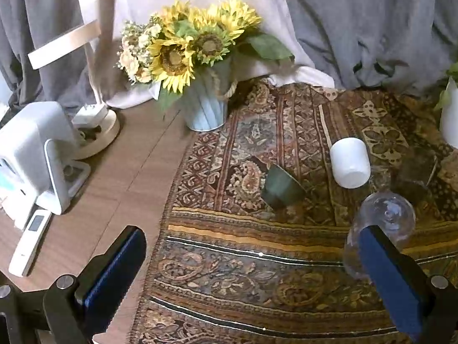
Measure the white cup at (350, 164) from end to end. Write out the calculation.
Physical size ≈ 8.4 cm
Edge pixels: (346, 138), (354, 188)
Apparent size = sqrt((354 - 346)^2 + (188 - 138)^2) = 51 px
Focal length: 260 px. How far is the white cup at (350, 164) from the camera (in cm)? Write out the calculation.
Depth = focal length * physical size / apparent size = 260 * 8.4 / 51 = 42.8 cm
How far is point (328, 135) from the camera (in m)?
0.532
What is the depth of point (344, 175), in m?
0.394
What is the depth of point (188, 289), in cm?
30.5
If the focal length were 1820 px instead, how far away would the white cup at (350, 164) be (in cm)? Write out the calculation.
Depth = focal length * physical size / apparent size = 1820 * 8.4 / 51 = 299.8 cm
